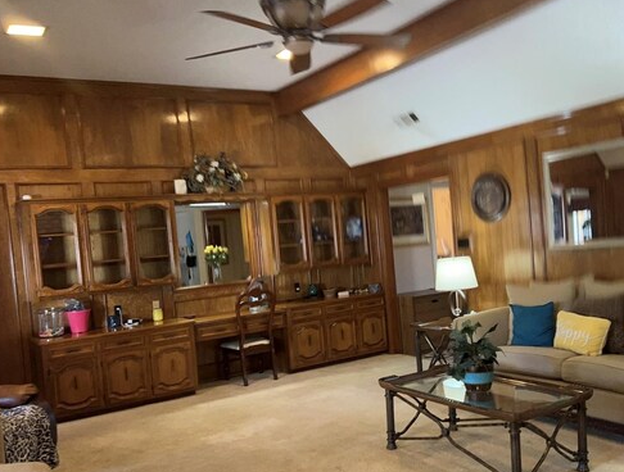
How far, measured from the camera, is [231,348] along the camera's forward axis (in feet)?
20.1

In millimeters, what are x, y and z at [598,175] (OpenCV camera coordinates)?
(2311, -491, 4856)

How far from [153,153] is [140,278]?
1.30 m

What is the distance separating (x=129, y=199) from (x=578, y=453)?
4427 millimetres

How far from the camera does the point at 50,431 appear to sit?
3.99 metres

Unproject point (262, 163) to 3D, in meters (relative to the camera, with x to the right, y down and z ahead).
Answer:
(-0.55, -0.81, 6.92)

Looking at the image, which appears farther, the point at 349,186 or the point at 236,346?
the point at 349,186

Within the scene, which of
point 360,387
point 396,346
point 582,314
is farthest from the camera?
point 396,346

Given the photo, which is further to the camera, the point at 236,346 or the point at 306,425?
the point at 236,346

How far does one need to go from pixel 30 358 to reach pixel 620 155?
5262 millimetres

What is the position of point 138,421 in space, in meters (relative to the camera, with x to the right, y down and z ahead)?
(-1.44, 1.54, 5.10)

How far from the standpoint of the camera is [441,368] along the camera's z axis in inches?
165

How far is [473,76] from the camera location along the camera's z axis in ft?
16.9

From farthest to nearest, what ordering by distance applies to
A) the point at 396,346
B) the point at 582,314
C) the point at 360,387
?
the point at 396,346, the point at 360,387, the point at 582,314

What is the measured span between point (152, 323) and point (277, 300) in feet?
5.11

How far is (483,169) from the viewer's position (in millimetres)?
5941

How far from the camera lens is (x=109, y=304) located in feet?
19.6

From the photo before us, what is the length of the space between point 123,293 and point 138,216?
30.1 inches

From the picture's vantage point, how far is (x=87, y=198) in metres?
5.74

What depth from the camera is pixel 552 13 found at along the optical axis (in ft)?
13.5

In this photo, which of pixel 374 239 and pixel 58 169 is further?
pixel 374 239

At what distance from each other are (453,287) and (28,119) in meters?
4.16

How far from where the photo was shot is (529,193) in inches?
216
